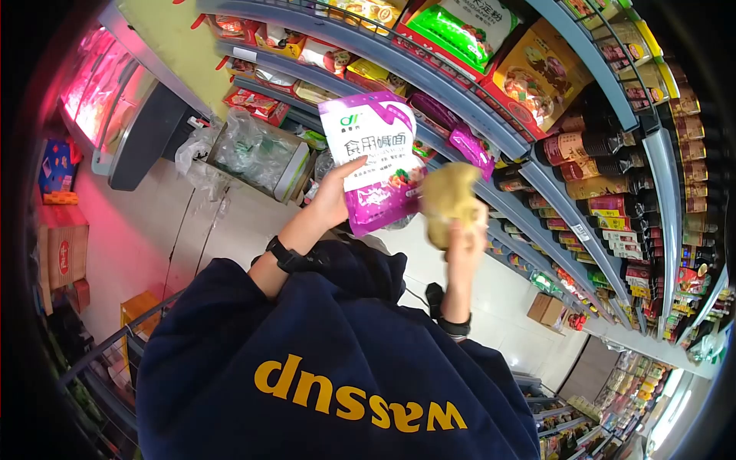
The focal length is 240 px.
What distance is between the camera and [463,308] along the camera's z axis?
333 millimetres

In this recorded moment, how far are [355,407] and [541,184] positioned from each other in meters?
0.556

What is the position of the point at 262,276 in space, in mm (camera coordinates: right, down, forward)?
(-175, 55, 304)

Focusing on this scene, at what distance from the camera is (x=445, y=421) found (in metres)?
0.176

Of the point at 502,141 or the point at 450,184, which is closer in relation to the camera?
the point at 450,184

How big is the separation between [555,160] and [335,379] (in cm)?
52.3

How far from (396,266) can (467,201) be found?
0.324 m

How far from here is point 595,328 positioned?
1755 mm

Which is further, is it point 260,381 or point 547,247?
point 547,247

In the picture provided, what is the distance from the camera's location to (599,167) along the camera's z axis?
31.0cm

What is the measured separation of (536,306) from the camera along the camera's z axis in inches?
68.07

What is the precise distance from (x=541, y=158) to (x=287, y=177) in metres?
0.774

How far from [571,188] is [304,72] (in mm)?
743

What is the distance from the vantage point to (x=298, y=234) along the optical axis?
1.049 feet

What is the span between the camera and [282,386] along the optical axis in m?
0.156

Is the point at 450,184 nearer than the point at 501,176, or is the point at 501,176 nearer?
the point at 450,184

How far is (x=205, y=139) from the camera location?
84.1cm

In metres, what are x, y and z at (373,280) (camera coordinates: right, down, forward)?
(-0.020, 0.080, 0.441)

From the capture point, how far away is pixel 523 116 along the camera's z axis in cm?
33.4

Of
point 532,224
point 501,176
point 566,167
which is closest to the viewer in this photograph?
point 566,167

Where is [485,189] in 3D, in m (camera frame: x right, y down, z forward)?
(0.326, -0.154, 0.703)

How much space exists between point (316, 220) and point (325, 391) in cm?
22.6

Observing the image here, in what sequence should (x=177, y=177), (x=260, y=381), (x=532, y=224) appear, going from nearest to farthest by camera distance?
(x=260, y=381), (x=532, y=224), (x=177, y=177)
